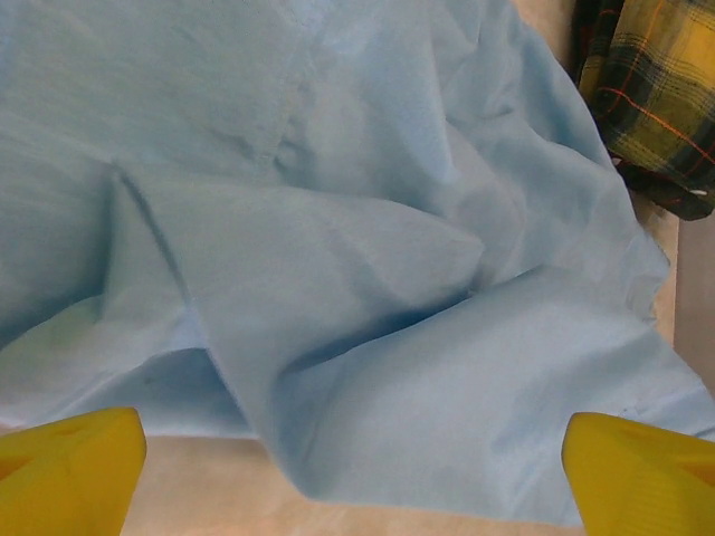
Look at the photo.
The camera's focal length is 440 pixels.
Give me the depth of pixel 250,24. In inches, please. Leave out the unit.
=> 7
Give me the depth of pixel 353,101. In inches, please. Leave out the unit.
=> 8
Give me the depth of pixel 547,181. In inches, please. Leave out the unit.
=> 13
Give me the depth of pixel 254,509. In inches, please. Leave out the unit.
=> 8
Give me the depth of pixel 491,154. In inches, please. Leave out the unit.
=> 12
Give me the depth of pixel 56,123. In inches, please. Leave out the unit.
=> 6
